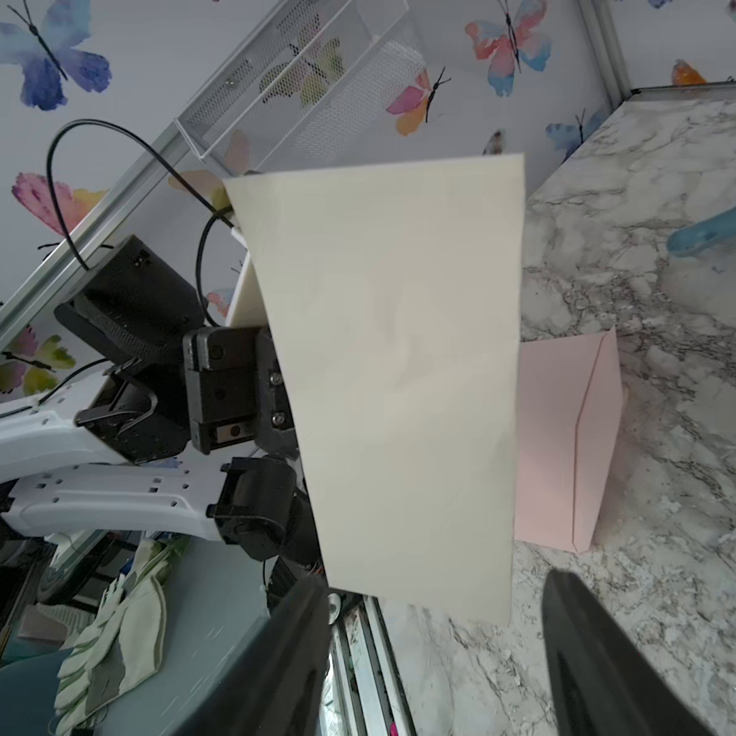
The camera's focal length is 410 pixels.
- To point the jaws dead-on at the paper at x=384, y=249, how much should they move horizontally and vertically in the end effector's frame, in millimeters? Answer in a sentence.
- To point right at the paper at x=384, y=249, I need to shift 13 mm left and 64 mm up.
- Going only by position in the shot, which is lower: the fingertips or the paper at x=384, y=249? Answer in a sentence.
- The fingertips are lower in the shot.
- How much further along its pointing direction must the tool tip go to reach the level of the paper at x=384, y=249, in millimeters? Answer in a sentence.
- The axial distance from the jaws to the paper at x=384, y=249 is 53 mm.
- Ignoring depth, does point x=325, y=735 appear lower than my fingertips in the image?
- Yes.
